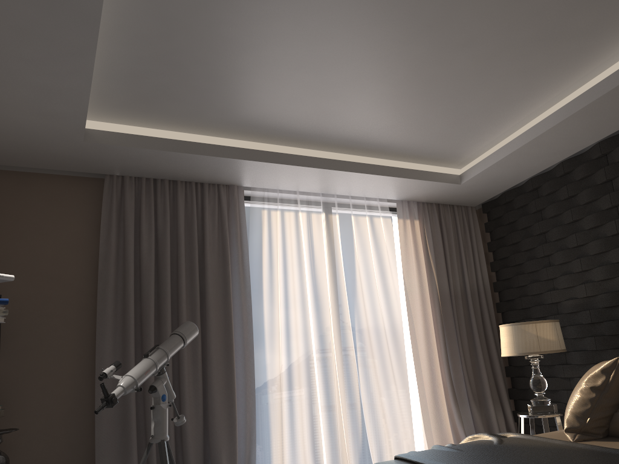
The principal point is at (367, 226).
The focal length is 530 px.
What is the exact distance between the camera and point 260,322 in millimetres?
4090

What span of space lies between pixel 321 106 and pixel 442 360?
8.34ft

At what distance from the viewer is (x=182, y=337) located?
10.5 feet

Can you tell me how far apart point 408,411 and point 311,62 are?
3.06 meters

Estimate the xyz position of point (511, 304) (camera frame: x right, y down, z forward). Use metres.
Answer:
(1.34, 0.73, 4.97)

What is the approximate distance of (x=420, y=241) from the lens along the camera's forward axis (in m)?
4.99

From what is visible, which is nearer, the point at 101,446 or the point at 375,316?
the point at 101,446

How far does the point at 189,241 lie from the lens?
3942mm

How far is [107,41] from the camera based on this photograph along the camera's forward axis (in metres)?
2.58

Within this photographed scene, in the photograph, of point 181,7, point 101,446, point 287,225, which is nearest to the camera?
point 181,7

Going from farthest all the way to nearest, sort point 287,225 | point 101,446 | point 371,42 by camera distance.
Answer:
1. point 287,225
2. point 101,446
3. point 371,42

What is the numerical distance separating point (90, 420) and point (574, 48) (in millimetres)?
3746

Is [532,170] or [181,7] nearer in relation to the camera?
[181,7]

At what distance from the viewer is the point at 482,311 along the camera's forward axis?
5.18 meters

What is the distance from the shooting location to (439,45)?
2.86 meters

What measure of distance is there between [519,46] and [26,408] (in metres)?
3.64

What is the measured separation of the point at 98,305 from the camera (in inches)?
139

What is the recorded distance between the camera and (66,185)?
370cm

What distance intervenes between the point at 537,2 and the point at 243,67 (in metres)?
1.55

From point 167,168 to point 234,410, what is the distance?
5.75 ft

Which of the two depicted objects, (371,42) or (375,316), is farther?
(375,316)

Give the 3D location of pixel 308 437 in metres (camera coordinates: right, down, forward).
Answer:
(-0.46, 1.62, 4.07)

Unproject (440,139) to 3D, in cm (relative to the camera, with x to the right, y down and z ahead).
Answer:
(57, -68, 414)
